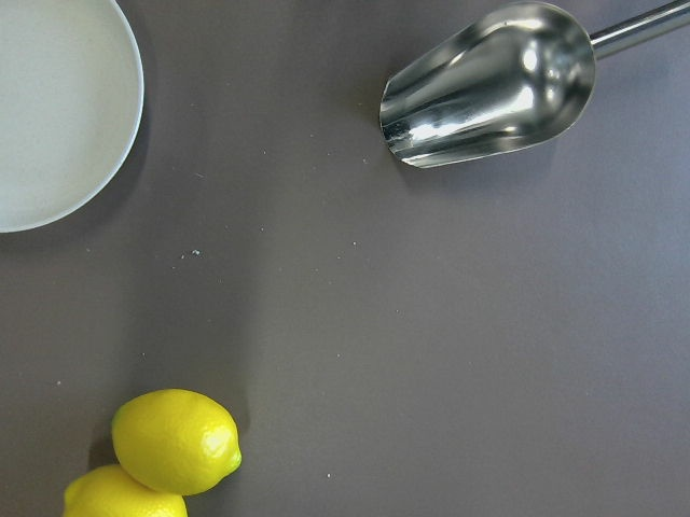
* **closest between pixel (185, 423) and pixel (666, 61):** pixel (185, 423)
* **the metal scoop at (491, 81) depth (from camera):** 0.352 m
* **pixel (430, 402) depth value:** 0.387 m
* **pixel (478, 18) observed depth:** 0.376 m
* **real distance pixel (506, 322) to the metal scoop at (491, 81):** 0.180 m
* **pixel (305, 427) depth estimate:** 0.383 m
